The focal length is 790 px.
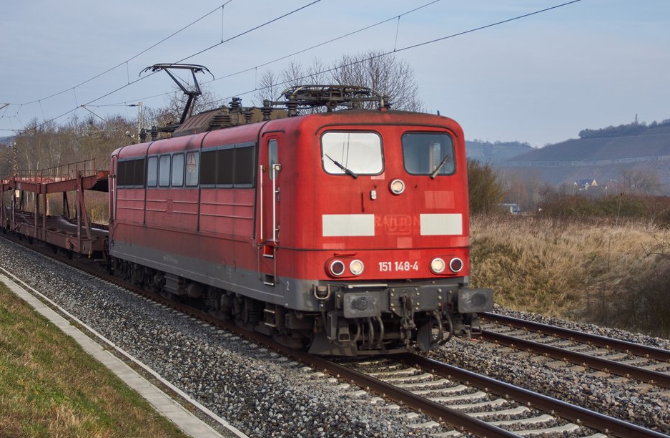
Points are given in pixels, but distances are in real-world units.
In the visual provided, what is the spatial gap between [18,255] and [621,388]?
24.8 metres

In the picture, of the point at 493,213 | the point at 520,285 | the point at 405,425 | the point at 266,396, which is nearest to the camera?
the point at 405,425

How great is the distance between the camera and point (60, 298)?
18844 millimetres

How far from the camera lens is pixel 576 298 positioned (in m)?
19.4

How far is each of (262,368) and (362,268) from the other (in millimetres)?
2016

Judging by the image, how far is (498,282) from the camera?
21341 millimetres

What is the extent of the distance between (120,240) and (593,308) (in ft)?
37.3

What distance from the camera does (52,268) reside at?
82.7ft

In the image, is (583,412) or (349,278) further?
(349,278)

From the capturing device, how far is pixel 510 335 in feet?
44.0

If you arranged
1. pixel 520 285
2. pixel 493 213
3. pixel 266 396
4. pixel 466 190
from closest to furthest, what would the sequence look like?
pixel 266 396, pixel 466 190, pixel 520 285, pixel 493 213

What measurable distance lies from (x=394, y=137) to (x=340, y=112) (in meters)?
0.81

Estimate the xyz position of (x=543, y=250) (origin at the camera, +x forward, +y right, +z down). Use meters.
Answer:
(21.26, 5.61, 0.85)

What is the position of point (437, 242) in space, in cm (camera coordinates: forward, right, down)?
(1092, 141, 33)

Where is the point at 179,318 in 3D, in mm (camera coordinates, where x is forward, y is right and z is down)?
(15321, -2997, 1918)

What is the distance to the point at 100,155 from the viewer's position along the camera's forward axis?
5912cm

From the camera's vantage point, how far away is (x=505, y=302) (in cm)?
2020

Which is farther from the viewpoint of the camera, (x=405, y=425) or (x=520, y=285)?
(x=520, y=285)

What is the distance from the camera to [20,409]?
6.70 m

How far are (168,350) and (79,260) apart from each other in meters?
15.8

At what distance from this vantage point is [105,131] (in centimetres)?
5657

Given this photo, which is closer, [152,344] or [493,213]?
[152,344]

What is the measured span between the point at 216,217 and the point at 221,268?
2.72 ft
